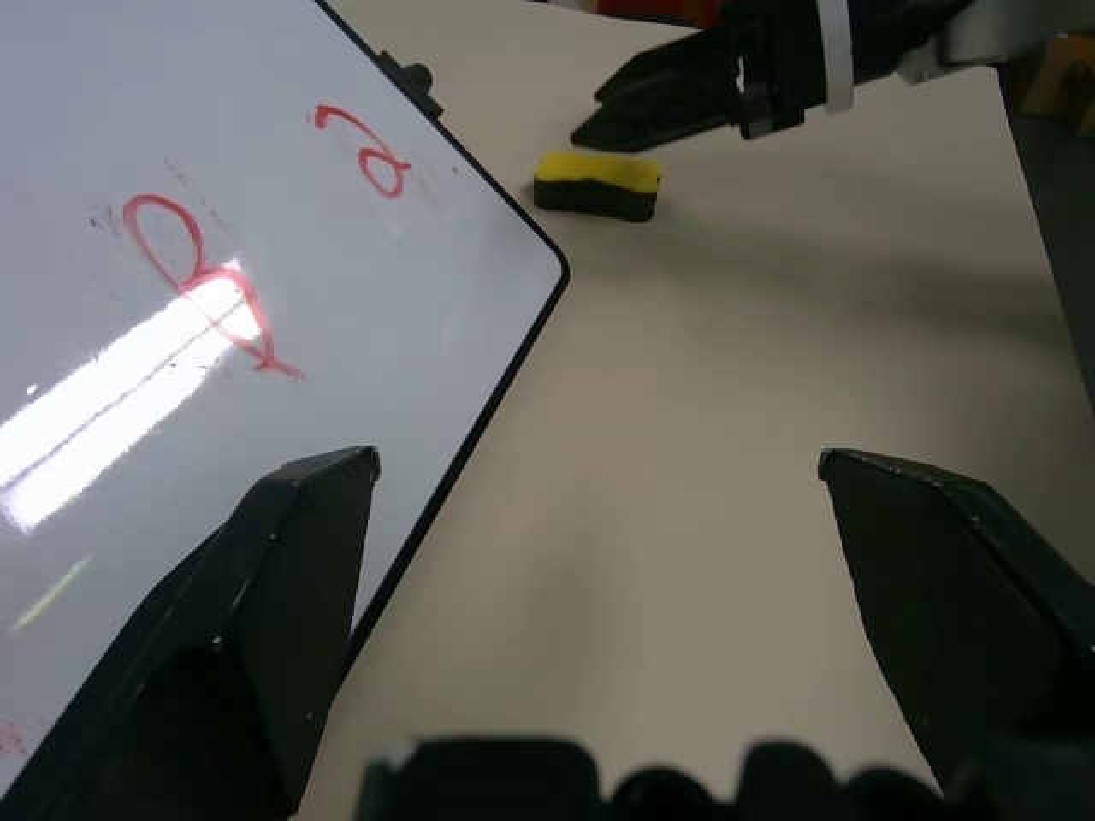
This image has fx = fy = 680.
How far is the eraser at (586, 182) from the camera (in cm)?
35.4
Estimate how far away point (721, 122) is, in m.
0.29
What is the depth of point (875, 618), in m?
0.09
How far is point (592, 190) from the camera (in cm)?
34.9
